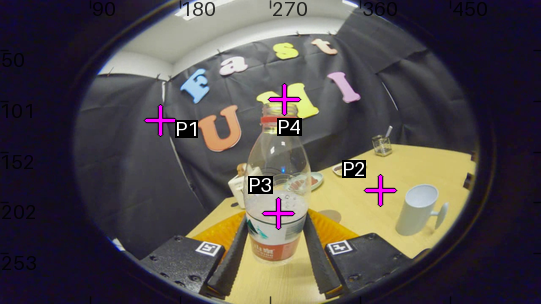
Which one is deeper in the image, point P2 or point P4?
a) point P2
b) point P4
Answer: b) point P4
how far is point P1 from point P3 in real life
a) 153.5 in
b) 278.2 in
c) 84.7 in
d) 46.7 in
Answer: d) 46.7 in
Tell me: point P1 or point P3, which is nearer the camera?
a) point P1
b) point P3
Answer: b) point P3
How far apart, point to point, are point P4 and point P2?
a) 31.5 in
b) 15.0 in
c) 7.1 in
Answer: a) 31.5 in
